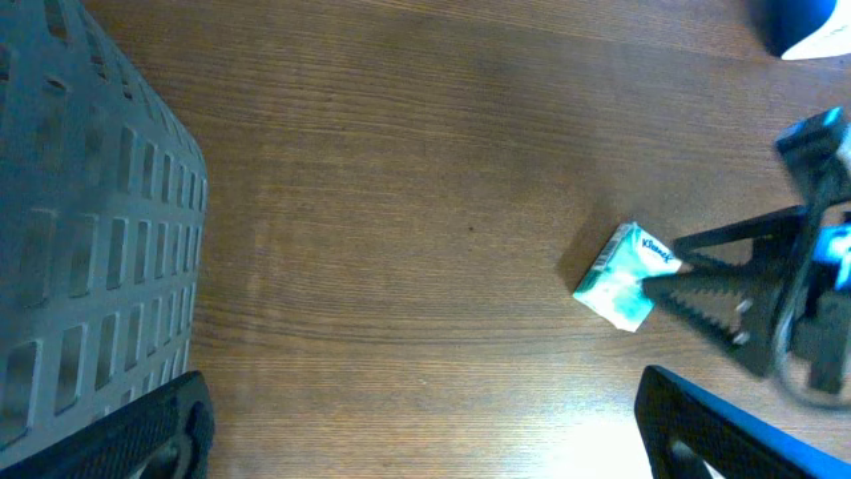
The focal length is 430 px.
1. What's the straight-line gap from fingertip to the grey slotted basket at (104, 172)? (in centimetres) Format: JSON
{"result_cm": 13.6}
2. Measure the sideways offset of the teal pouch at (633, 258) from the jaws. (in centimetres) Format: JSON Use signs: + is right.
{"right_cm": 16.4}
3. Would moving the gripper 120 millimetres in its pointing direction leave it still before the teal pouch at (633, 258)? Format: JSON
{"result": true}
